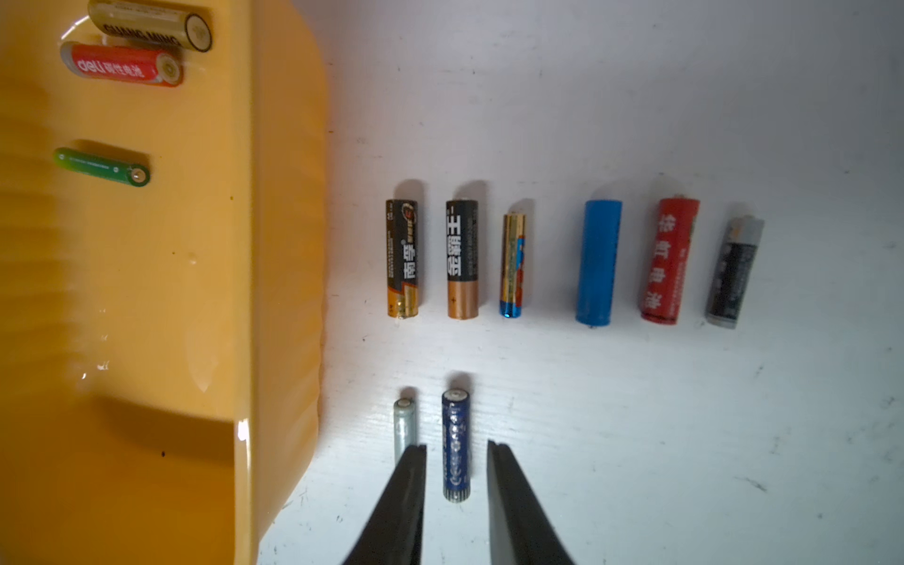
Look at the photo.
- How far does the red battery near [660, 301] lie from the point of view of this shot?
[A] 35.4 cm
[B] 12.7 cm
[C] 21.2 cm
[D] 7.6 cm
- B
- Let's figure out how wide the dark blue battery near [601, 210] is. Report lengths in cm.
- 1.3 cm
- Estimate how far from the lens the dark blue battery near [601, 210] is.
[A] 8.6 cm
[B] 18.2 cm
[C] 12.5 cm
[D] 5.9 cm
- C
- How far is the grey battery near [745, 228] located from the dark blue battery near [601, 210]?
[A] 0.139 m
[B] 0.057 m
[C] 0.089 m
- B
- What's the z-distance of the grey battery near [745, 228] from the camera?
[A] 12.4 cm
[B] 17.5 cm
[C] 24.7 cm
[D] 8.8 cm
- A
